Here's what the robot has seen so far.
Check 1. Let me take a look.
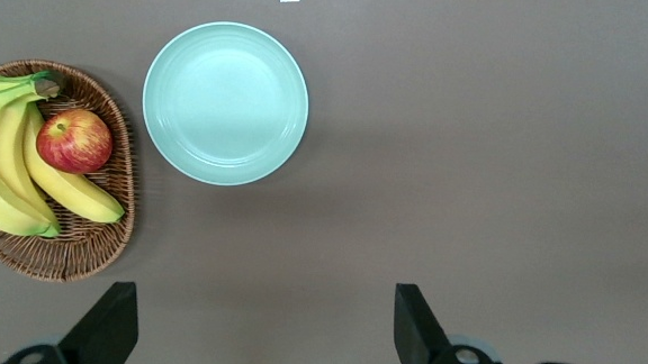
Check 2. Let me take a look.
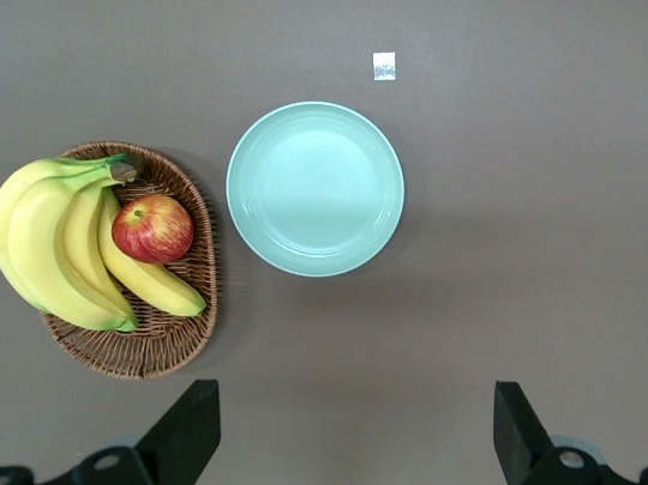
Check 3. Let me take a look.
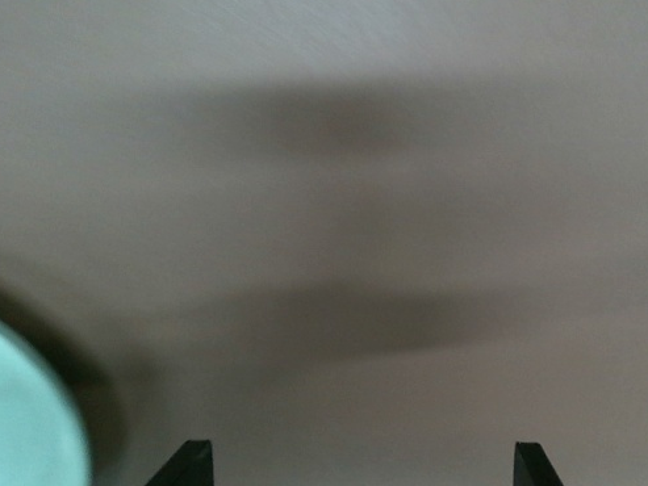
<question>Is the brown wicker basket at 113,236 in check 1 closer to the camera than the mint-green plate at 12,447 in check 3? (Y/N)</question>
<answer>N</answer>
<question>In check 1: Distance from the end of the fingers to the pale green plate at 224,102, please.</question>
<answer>39.4 cm</answer>
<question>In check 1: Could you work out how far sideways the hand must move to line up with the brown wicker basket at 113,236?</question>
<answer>Left: 21.9 cm</answer>
